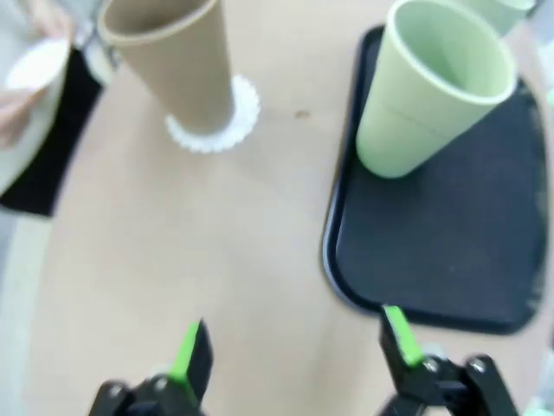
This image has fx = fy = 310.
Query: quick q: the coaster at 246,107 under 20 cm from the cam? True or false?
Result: False
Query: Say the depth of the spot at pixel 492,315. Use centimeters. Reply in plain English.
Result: The spot at pixel 492,315 is at a depth of 25.7 cm.
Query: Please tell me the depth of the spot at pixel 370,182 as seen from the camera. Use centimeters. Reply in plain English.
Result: Looking through the camera, the spot at pixel 370,182 is about 29.2 cm away.
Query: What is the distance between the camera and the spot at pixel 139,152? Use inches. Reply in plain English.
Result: Measured from the camera, the spot at pixel 139,152 is 12.1 in away.
